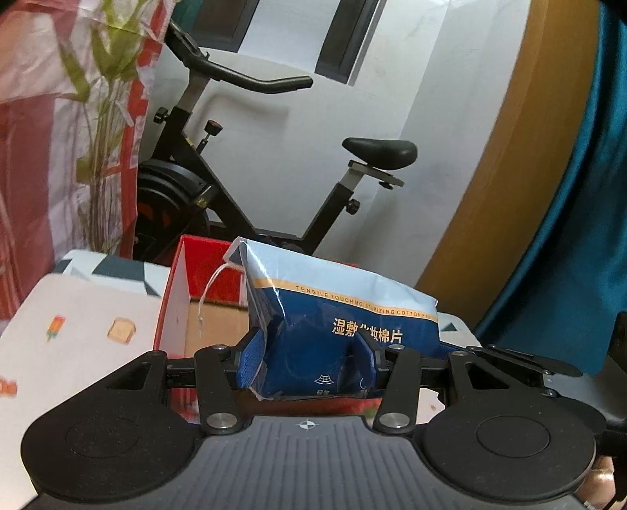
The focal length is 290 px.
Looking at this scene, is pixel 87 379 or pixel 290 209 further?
pixel 290 209

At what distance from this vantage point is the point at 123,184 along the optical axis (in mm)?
611

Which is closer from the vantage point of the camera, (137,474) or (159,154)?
(137,474)

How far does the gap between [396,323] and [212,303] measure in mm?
371

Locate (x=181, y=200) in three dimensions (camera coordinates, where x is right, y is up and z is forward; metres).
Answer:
(-0.393, 0.195, 0.832)

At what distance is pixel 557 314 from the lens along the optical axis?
1.536 ft

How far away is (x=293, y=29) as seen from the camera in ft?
3.052

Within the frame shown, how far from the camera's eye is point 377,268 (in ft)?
3.645

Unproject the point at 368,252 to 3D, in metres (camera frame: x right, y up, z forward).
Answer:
(0.249, 0.046, 1.214)

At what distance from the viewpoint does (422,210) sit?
894 mm

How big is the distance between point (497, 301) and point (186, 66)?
1145 millimetres

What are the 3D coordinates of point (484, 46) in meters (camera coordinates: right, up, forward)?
(0.559, 0.689, 0.608)

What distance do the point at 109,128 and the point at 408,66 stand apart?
3.569 ft

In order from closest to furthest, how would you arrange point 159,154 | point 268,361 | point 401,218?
1. point 268,361
2. point 159,154
3. point 401,218

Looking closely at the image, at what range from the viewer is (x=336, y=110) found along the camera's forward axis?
40.68 inches

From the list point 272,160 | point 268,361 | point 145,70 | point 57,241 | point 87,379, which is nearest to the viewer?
point 268,361

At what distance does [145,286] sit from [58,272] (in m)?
0.180

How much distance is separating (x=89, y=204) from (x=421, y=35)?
4.247 feet

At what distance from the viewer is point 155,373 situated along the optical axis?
0.245 feet

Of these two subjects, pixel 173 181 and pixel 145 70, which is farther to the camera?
pixel 173 181

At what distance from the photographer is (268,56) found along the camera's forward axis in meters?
0.974

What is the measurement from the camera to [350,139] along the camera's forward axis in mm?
847

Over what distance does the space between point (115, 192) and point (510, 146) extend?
3.224ft
